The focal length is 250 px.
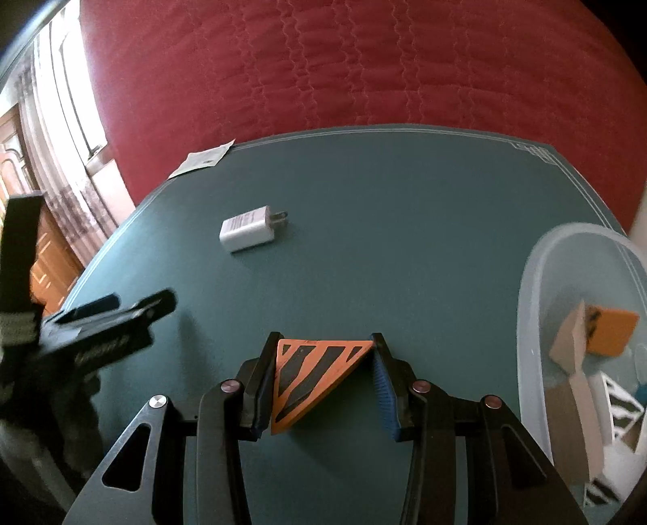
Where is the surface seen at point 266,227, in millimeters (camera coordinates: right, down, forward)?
(-45, -37, 200)

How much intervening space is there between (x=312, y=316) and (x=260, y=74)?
49.8 cm

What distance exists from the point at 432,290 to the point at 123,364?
0.251 metres

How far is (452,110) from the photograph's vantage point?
0.346m

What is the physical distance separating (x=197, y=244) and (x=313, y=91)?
0.372 metres

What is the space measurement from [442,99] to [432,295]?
0.413 meters

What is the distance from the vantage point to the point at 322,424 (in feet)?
0.360

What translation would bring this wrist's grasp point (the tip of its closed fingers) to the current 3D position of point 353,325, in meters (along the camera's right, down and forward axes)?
(0.018, -0.005, 0.016)

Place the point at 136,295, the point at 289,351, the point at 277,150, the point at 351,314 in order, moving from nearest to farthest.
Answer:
the point at 289,351 → the point at 351,314 → the point at 136,295 → the point at 277,150

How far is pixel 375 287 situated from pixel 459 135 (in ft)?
1.082

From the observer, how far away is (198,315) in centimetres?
17.5

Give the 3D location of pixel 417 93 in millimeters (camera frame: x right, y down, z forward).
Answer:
(177, -328, 345)

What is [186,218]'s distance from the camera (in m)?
0.292

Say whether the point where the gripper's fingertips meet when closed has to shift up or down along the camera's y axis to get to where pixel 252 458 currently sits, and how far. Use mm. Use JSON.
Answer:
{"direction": "down", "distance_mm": 62}

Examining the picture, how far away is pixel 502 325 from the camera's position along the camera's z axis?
0.120m

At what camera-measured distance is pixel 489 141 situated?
289 mm

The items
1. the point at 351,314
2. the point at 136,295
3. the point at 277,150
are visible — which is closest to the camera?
the point at 351,314

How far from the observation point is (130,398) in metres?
0.131

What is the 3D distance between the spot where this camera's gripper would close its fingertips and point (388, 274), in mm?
68

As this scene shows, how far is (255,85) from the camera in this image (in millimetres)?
396

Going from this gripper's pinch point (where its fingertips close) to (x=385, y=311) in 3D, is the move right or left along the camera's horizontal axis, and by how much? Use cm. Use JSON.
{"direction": "right", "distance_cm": 3.8}

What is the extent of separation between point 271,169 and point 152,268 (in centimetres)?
20.6

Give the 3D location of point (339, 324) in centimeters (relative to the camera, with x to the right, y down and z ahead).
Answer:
(1.1, 3.1, 14.8)

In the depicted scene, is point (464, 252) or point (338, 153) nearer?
point (464, 252)

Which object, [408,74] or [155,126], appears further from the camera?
[155,126]

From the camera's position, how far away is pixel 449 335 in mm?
127

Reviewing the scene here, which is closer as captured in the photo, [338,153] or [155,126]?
[338,153]
